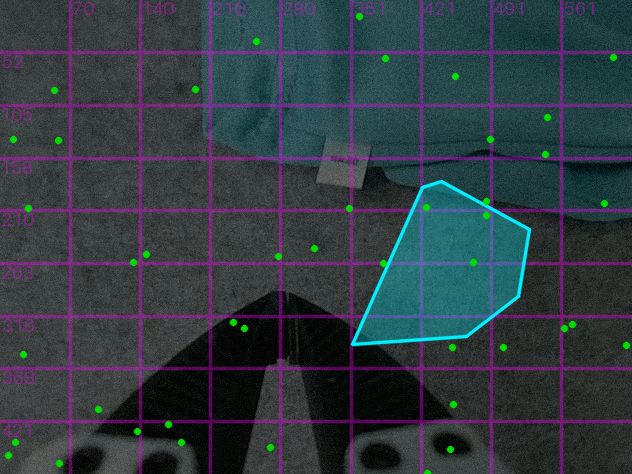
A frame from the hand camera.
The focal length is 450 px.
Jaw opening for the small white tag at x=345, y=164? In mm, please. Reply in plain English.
I'd put it at 14 millimetres.
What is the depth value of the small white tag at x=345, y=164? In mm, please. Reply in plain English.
That's 138 millimetres.
